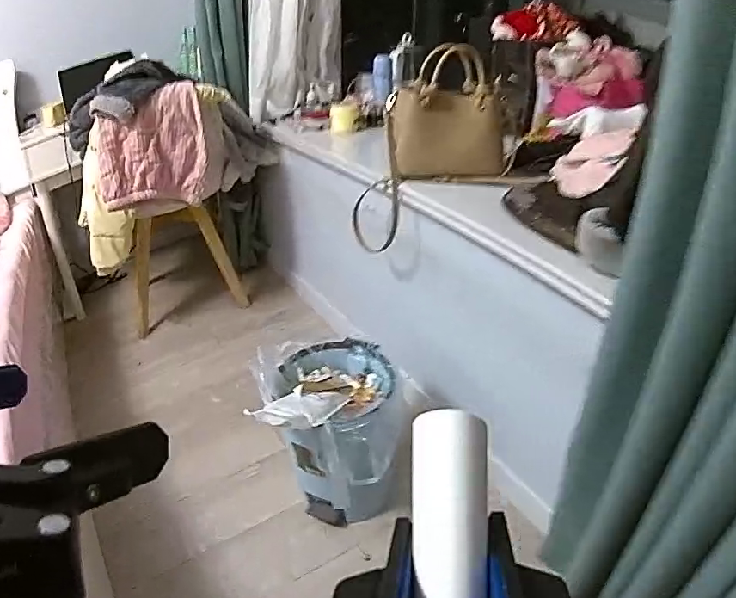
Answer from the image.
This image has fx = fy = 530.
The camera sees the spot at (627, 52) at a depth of 1.196 metres.
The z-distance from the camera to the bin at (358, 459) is 0.897 metres.
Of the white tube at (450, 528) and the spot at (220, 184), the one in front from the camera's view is the white tube at (450, 528).
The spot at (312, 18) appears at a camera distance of 1.607 metres.
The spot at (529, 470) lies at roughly 0.997 metres from the camera.
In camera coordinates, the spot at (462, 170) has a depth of 1.069 metres.
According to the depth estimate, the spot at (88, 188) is 1.376 metres from the camera.
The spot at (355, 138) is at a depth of 1.418 metres.
